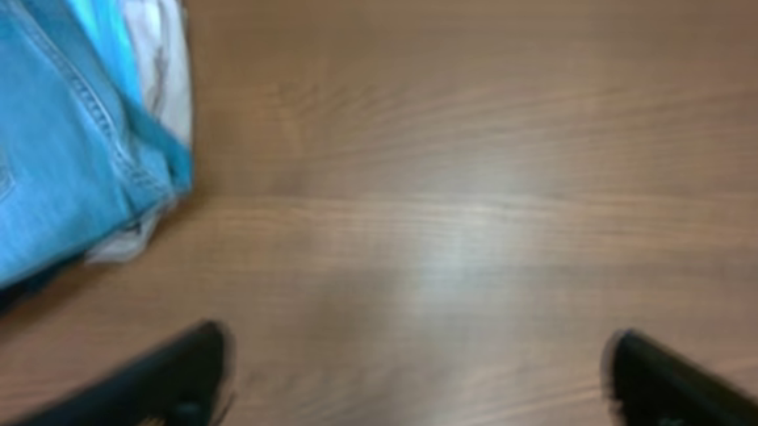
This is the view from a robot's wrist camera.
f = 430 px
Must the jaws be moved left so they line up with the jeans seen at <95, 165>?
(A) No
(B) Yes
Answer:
B
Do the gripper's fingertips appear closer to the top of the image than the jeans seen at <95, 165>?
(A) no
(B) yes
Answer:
A
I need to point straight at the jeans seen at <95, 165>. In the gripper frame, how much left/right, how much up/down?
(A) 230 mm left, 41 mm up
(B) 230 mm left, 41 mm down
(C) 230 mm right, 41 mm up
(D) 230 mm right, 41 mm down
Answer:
B
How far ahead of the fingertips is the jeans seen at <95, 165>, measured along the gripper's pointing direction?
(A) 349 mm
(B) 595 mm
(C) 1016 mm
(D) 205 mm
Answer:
D
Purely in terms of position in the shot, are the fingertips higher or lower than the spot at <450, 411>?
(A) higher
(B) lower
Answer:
A
